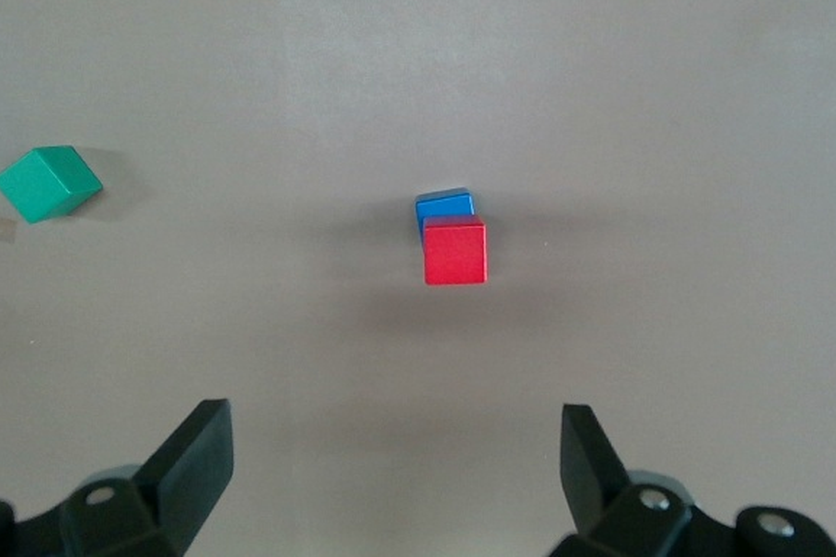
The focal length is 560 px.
Input: What's the left-right separation from the fingertips to the red block near 455,238? No need to be exact. Don't use digits.
Output: right by three centimetres
Input: What's the left-right and up-down distance between where the gripper is pointing and the blue block near 449,202? No need to be exact. Don't use digits.
Output: right by two centimetres / up by three centimetres
Input: How far into the scene is the blue block near 449,202, counting from the camera? No need to be exact. Don't use digits.
Output: forty-nine centimetres
Input: How far ahead along the tool axis is the red block near 455,238 from the TCP? No need to be exact. Don't use digits.
Output: twenty-eight centimetres
